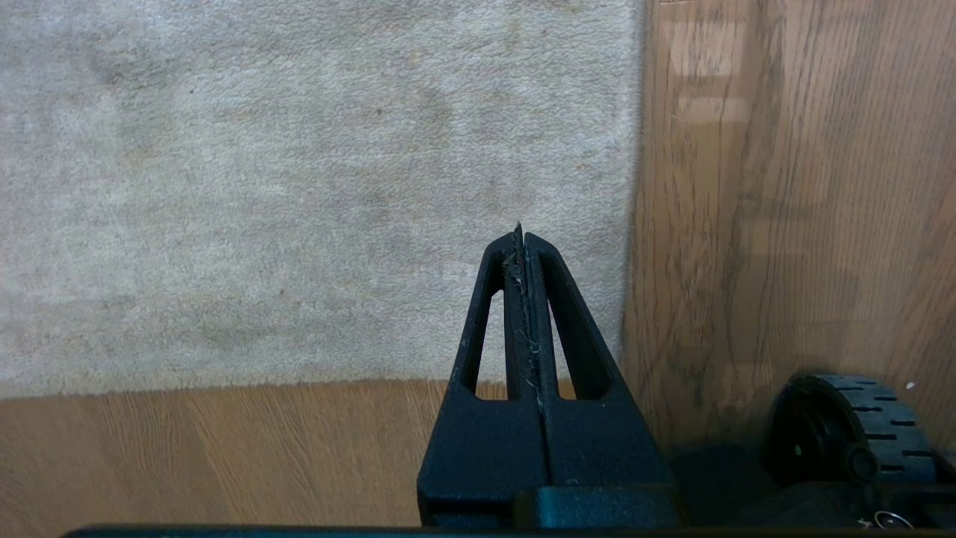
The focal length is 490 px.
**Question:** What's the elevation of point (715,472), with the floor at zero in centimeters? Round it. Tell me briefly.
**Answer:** It's 6cm up.

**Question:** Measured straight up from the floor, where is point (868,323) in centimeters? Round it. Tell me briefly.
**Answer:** Its height is 0cm.

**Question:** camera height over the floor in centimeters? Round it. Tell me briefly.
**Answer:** It's 45cm up.

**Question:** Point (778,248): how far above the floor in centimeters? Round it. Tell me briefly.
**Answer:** Its height is 0cm.

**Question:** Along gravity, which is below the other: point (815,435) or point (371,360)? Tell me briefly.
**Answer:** Point (371,360) is lower.

